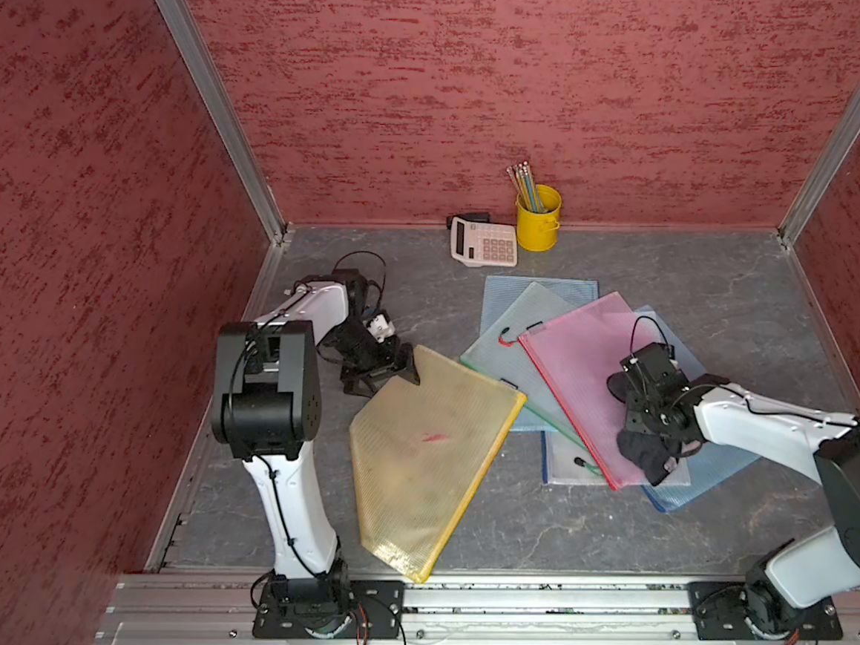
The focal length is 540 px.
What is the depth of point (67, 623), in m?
0.687
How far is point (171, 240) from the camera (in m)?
0.881
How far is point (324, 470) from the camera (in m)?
0.883
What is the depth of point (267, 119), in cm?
104.5
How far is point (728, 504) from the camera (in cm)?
85.8
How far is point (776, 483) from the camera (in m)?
0.876
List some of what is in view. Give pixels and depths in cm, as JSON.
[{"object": "yellow pen cup", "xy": [536, 233], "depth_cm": 115.9}, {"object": "aluminium front rail", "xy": [450, 614], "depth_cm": 76.5}, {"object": "coloured pencils bundle", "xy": [521, 174], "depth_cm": 109.7}, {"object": "pink desk calculator", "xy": [478, 240], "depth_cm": 117.7}]
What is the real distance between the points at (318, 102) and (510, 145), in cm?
37.5
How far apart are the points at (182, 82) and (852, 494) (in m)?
1.105
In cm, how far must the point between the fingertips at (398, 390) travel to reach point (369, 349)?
13.5
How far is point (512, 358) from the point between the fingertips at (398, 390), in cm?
21.6
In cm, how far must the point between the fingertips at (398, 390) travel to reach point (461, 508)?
23.6
